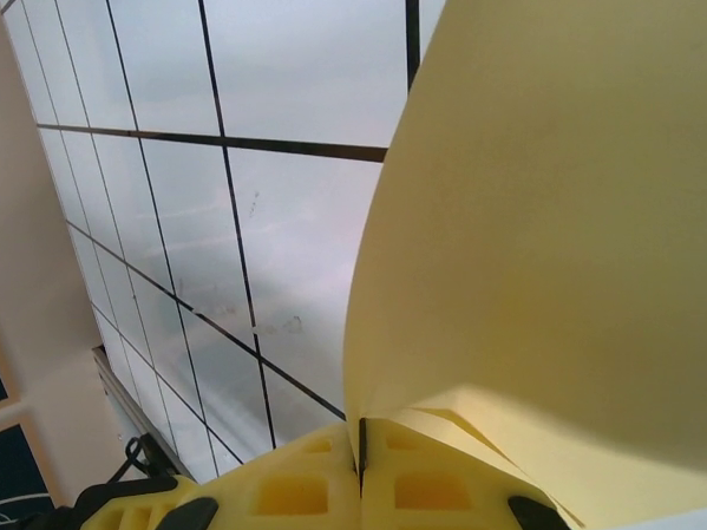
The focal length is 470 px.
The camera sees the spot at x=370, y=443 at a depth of 8 cm.
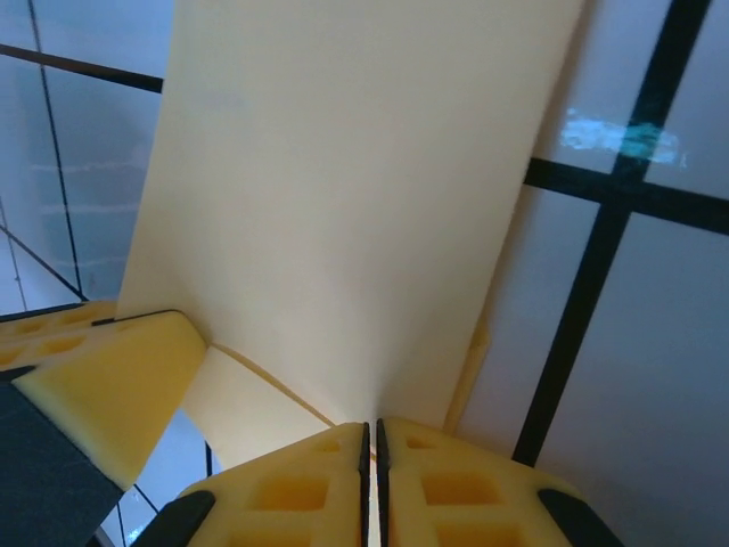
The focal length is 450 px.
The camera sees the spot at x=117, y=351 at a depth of 10 cm.
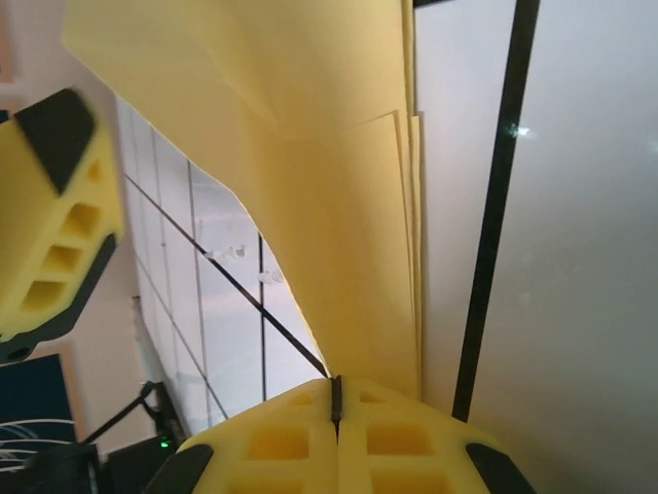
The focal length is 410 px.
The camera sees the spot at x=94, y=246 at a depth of 13 cm.
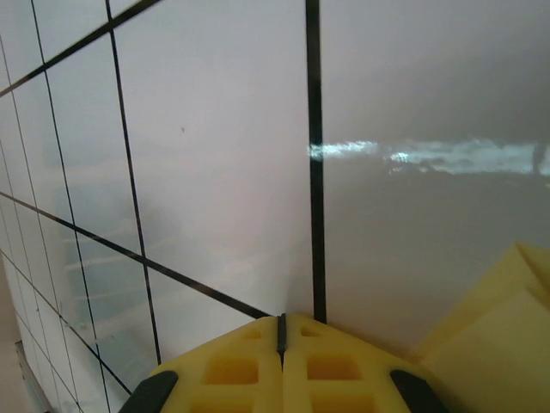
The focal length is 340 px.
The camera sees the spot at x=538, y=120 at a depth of 5 cm.
